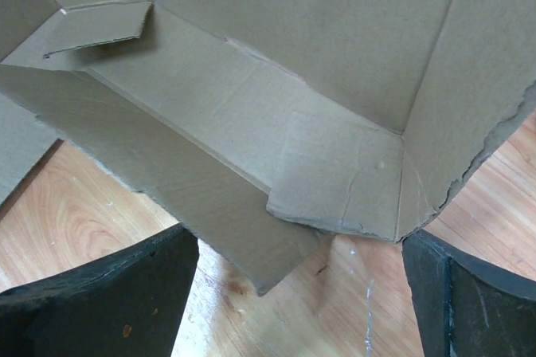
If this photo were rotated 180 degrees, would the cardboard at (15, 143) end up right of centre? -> Yes
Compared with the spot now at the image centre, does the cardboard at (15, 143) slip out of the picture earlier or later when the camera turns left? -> Later
